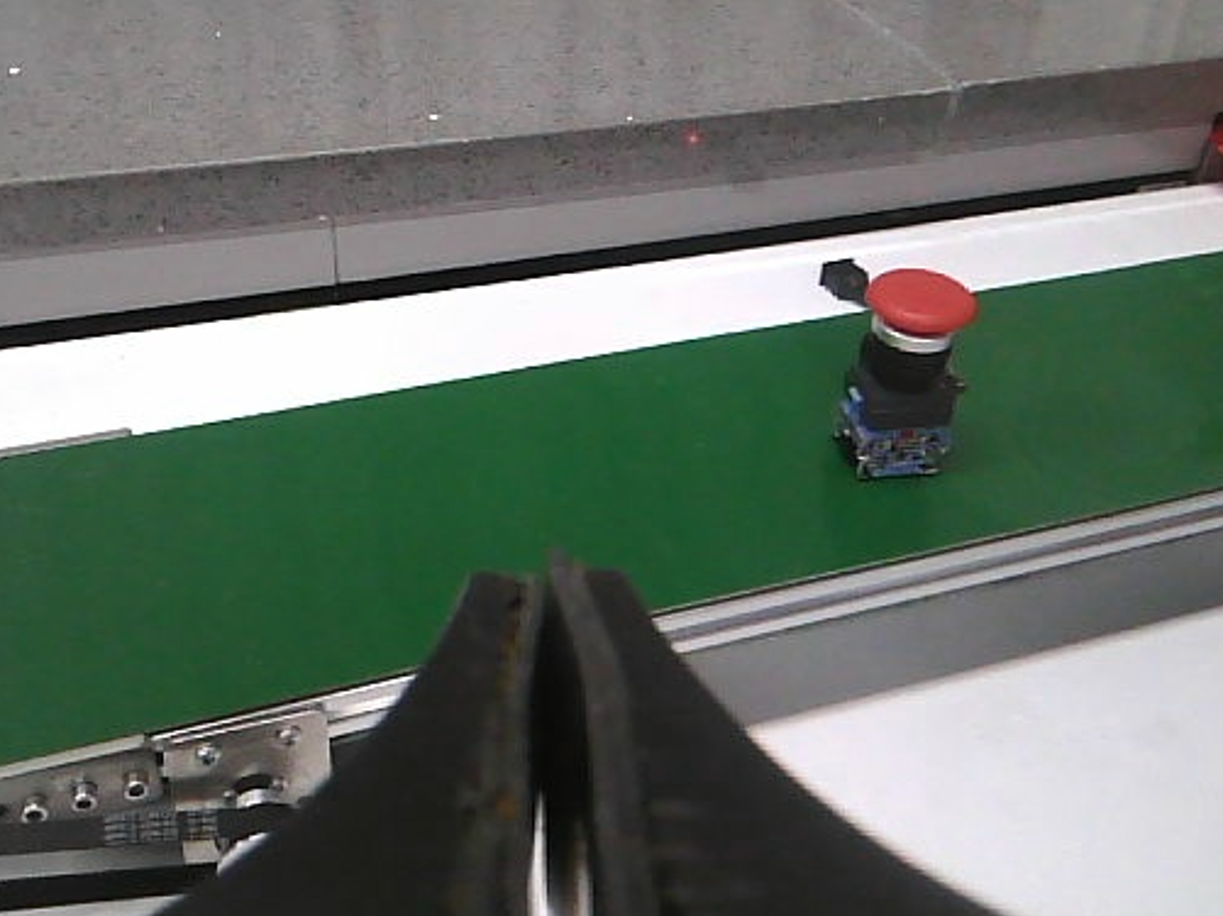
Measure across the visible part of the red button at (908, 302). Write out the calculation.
Physical size ≈ 3.8 cm
Endpoints: (867, 302), (975, 302)
Size in the image = 975 - 867 = 108 px
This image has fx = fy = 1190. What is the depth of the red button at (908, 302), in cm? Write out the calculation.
Depth = focal length × physical size / size in the image = 1190 × 3.8 / 108 = 41.9 cm
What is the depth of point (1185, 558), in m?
0.476
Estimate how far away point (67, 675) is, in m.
0.381
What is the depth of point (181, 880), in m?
0.376
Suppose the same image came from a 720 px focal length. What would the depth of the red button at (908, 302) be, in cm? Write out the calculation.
Depth = focal length × physical size / size in the image = 720 × 3.8 / 108 = 25.3 cm
